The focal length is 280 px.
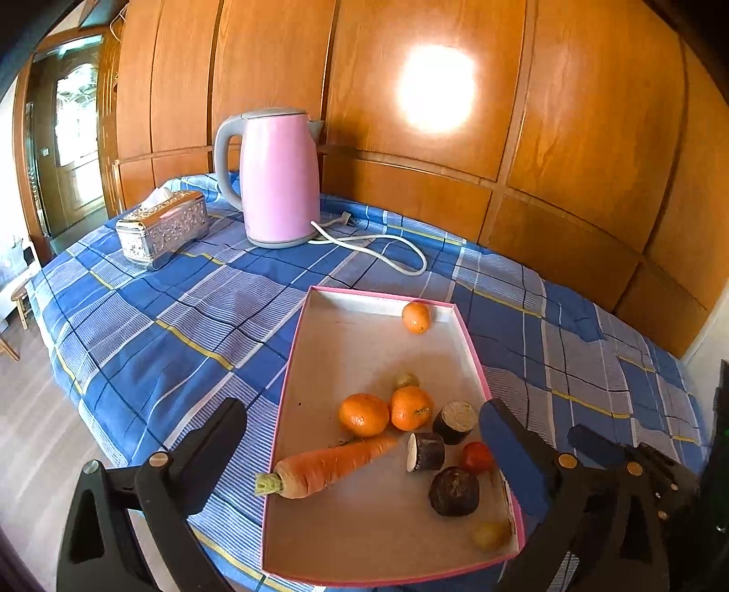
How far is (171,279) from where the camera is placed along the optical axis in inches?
14.65

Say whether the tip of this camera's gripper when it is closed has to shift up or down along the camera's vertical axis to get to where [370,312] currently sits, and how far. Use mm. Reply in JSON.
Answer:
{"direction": "up", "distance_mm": 41}

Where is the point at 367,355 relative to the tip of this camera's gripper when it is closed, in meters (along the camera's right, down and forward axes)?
(0.006, 0.007, 0.168)

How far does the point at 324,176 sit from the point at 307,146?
187mm

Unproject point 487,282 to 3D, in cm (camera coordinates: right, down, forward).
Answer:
(21.6, -5.9, 44.4)

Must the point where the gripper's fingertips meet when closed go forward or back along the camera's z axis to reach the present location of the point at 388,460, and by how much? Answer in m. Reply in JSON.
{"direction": "forward", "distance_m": 0.079}

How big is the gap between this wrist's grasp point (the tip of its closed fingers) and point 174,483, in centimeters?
9.3

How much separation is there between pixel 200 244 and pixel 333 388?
40.2 cm

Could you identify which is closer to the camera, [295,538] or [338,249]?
[295,538]

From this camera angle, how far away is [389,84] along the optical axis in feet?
1.32

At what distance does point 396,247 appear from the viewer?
0.50 m

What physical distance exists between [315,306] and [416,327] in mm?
122

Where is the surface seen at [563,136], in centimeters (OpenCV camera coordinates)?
(37.1, -33.3, 33.3)

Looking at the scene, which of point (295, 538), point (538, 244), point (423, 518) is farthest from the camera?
point (538, 244)

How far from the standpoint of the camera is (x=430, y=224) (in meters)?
0.55

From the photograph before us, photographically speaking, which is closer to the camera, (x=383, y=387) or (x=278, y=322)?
(x=383, y=387)

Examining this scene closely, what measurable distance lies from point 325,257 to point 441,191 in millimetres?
272

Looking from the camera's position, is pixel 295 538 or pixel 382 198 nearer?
pixel 295 538

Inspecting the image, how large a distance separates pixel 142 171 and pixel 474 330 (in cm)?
126.7

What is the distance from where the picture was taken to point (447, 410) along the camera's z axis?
0.23 metres

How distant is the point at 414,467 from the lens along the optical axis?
18.9 centimetres

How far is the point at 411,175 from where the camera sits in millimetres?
506

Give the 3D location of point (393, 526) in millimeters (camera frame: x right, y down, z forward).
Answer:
(24, 157, 166)

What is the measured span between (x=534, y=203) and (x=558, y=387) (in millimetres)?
358

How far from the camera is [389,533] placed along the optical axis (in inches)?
6.35

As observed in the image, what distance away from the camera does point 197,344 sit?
28.3 centimetres

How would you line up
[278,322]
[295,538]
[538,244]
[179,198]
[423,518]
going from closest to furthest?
[295,538], [423,518], [278,322], [179,198], [538,244]
